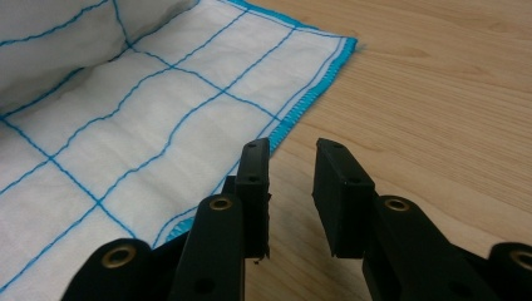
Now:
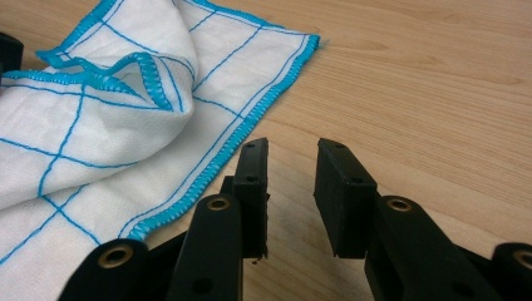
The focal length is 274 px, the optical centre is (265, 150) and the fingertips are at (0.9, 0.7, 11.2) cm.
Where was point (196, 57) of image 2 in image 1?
[230, 55]
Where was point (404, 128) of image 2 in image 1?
[448, 141]
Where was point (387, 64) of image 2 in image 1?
[429, 72]
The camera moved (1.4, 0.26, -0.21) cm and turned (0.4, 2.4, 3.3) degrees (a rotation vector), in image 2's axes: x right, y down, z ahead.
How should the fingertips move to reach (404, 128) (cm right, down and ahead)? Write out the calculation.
In image 1: (448, 141)
Lens distortion: small
Corrected for the turn = (448, 141) rotated by (-0.4, -2.4, -3.3) degrees = (431, 133)
Disparity in x = 431 − 404 = 27 px
Pixels from centre = 431 − 265 = 166 px
Depth = (focal length × move right − pixels from centre × move ahead) ÷ disparity = (274 × 1.4 − 166 × (-0.21)) ÷ 27 = (383.6 − (-34.86)) ÷ 27 = 418.46 ÷ 27 = 15.5 cm
Right of the camera = (x − centre x) × depth ÷ focal length = (404 − 265) × 15.5 ÷ 274 = 7.9 cm
Down from the camera = (y − centre y) × depth ÷ focal length = (128 − 150) × 15.5 ÷ 274 = -1.2 cm
From the fingertips = (right, down, depth) − fingertips = (7.9, -1.2, 15.5) − (0.9, 0.7, 11.2) = (7.0, -1.9, 4.3) cm
If I closed now, would that point be between the fingertips? no
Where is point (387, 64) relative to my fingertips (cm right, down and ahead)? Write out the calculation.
In image 1: (429, 72)
Lens distortion: small
Corrected for the turn = (429, 72) rotated by (-0.4, -2.4, -3.3) degrees = (409, 67)
Disparity in x = 409 − 387 = 22 px
Pixels from centre = 409 − 265 = 144 px
Depth = (focal length × move right − pixels from centre × move ahead) ÷ disparity = (274 × 1.4 − 144 × (-0.21)) ÷ 22 = (383.6 − (-30.24)) ÷ 22 = 413.84 ÷ 22 = 18.8 cm
Right of the camera = (x − centre x) × depth ÷ focal length = (387 − 265) × 18.8 ÷ 274 = 8.4 cm
Down from the camera = (y − centre y) × depth ÷ focal length = (64 − 150) × 18.8 ÷ 274 = -5.9 cm
From the fingertips = (right, down, depth) − fingertips = (8.4, -5.9, 18.8) − (0.9, 0.7, 11.2) = (7.5, -6.6, 7.6) cm
If I closed now, would that point be between the fingertips? no
